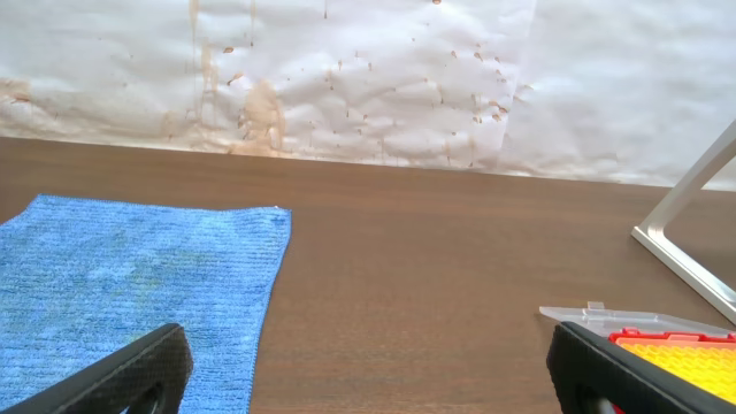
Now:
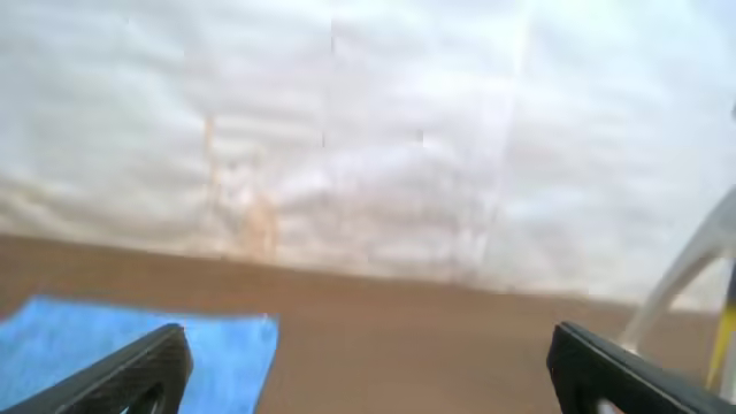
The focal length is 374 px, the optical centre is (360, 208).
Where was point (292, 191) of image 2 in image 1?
[295, 75]
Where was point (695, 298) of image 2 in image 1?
[727, 178]
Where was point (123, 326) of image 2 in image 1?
[132, 218]
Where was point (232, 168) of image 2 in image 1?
[227, 51]
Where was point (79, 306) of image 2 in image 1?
[86, 201]
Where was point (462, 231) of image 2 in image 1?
[483, 113]
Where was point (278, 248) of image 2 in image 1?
[285, 140]
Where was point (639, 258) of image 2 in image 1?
[676, 137]
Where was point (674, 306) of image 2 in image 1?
[706, 186]
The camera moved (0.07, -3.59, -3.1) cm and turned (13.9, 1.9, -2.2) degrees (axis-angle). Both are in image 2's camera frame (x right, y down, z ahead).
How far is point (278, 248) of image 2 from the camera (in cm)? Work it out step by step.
Match in image 1: (285, 140)
Lens distortion: small
Corrected for the turn = (285, 140) rotated by (-13.9, -1.9, 2.2) degrees = (274, 228)
Shift in y = 228 − 248 = -20 px
Pixels from centre = 228 − 208 = 20 px
Depth = (focal length × move down − pixels from centre × move ahead) ÷ shift = (374 × (-3.59) − 20 × (-3.1)) ÷ (-20) = (-1342.66 − (-62)) ÷ (-20) = -1280.66 ÷ (-20) = 64.0 cm
